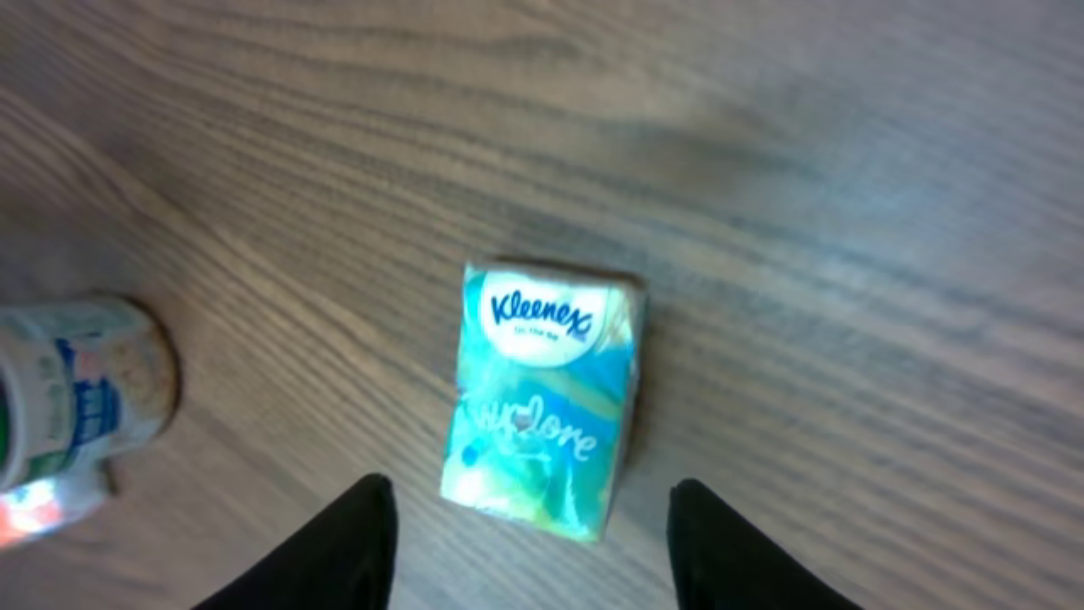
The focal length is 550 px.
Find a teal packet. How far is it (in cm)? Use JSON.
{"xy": [547, 375], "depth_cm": 14.5}
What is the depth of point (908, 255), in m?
0.149
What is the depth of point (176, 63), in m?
0.214
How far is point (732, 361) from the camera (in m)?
0.166
